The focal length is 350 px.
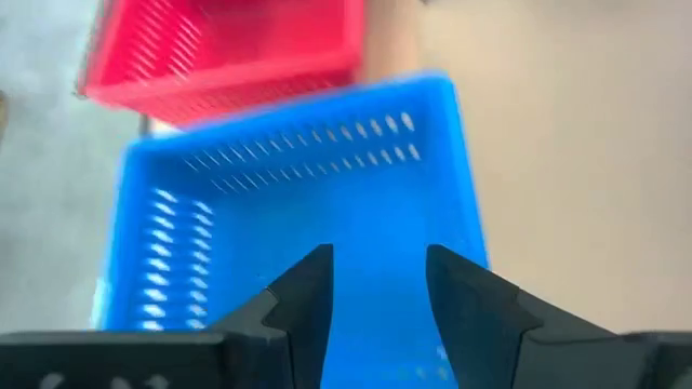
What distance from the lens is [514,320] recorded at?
6.1cm

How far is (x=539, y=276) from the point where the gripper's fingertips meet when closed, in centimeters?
25.8

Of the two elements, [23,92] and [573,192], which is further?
[23,92]

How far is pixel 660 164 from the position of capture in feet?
0.997

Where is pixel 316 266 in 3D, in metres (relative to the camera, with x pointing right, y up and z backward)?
(-0.008, -0.017, -0.087)

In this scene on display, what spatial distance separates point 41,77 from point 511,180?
8.166 feet

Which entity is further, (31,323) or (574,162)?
(31,323)

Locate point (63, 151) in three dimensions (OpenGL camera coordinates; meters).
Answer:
(-1.381, 0.221, -1.673)

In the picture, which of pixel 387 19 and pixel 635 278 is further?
pixel 635 278

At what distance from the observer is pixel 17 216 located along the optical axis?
162.7 centimetres

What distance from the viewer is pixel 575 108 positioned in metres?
0.330

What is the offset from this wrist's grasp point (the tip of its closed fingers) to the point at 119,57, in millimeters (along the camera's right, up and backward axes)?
(-148, 103, -98)

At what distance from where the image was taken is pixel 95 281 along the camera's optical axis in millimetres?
1400

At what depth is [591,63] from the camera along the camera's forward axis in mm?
338

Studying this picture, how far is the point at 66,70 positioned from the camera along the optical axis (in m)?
1.854

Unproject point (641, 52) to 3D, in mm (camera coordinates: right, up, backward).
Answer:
(278, 138, -329)

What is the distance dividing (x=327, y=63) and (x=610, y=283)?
297 millimetres

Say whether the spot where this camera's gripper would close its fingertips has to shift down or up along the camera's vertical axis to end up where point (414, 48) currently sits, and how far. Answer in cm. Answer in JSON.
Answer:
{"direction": "up", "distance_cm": 11.3}

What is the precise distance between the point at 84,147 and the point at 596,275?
2013mm

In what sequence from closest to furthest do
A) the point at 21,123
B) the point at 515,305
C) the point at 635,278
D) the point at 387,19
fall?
the point at 515,305 < the point at 387,19 < the point at 635,278 < the point at 21,123

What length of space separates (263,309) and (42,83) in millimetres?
2523

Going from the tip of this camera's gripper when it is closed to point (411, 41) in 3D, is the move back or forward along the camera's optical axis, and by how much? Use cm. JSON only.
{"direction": "forward", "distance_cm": 11.1}

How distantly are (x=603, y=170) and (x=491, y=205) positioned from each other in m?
0.102

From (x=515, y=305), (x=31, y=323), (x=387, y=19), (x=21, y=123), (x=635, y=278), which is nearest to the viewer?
(x=515, y=305)

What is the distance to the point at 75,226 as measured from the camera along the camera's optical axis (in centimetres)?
151.6

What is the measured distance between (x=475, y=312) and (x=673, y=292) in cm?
31.5

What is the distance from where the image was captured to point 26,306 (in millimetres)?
1452
